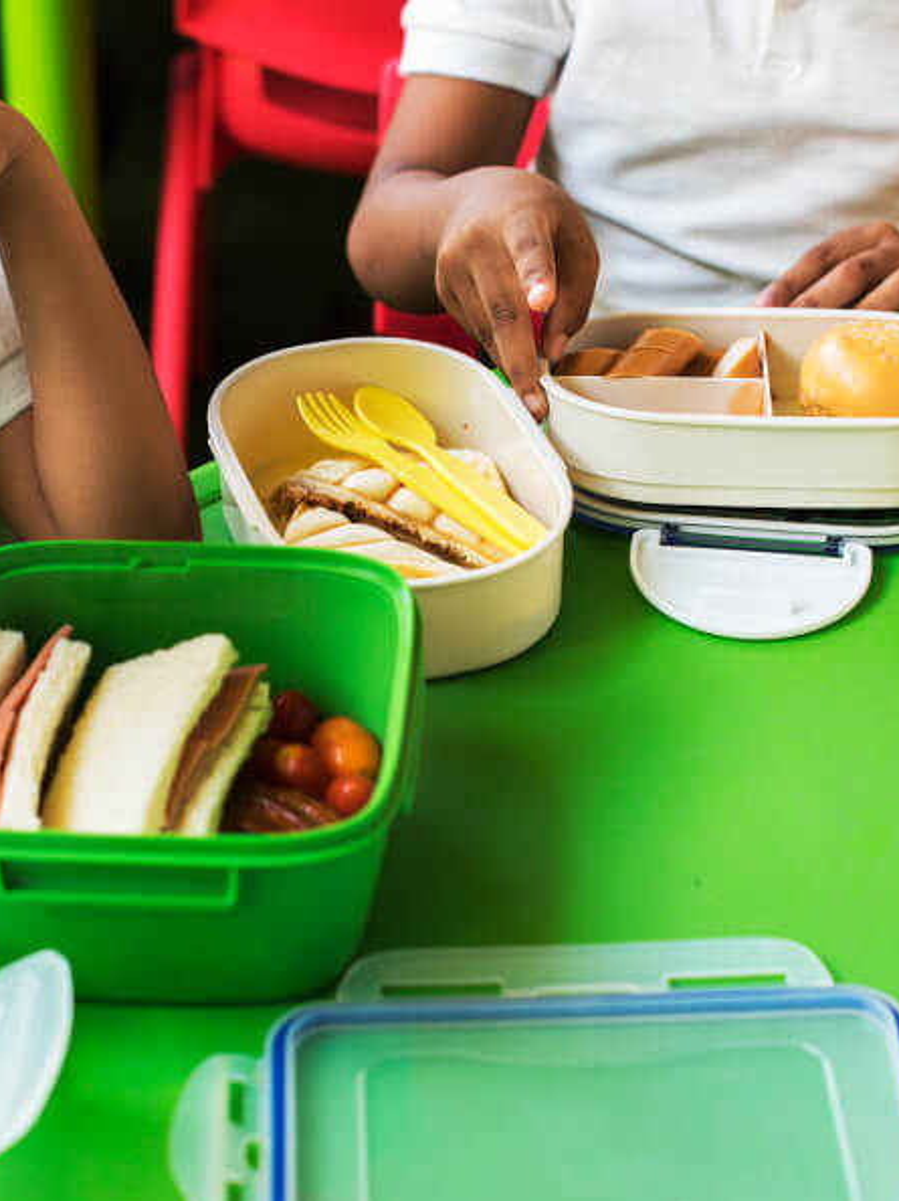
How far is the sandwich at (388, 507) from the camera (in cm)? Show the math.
Edge pixels: (271, 498), (502, 483)
Physical size ≈ 11.1 cm
Size in pixels = √((502 − 271)² + (498 − 483)²) = 231 px
Focal length ≈ 1710 px
Depth = focal length × physical size / size in pixels = 1710 × 11.1 / 231 = 82.2 cm
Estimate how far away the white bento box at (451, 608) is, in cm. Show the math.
Edge pixels: (223, 503), (573, 503)
Physical size ≈ 17.8 cm
Size in pixels = 573 − 223 = 350 px
Depth = focal length × physical size / size in pixels = 1710 × 17.8 / 350 = 87.0 cm
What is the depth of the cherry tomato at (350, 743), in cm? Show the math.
Edge pixels: (311, 745), (379, 745)
Physical size ≈ 2.6 cm
Size in pixels = 379 − 311 = 68 px
Depth = focal length × physical size / size in pixels = 1710 × 2.6 / 68 = 65.4 cm
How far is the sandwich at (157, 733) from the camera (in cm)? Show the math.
Edge pixels: (211, 634), (77, 833)
Physical size ≈ 8.9 cm
Size in pixels = √((211 − 77)² + (833 − 634)²) = 240 px
Depth = focal length × physical size / size in pixels = 1710 × 8.9 / 240 = 63.4 cm
